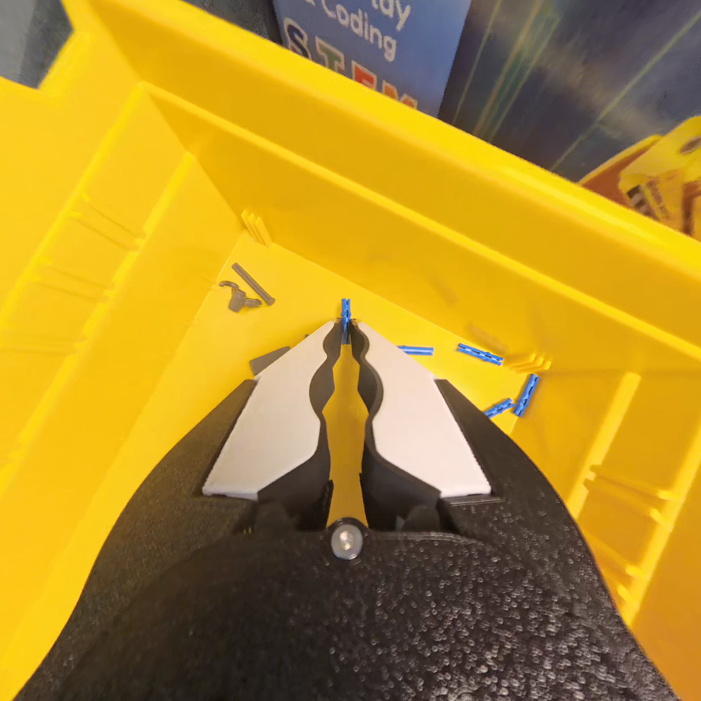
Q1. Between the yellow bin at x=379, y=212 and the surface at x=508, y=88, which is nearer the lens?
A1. the surface at x=508, y=88

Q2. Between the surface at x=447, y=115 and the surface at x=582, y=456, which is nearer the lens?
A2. the surface at x=447, y=115

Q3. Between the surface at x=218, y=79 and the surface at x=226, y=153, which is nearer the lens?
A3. the surface at x=218, y=79

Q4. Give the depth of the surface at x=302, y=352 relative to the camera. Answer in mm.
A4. 108 mm

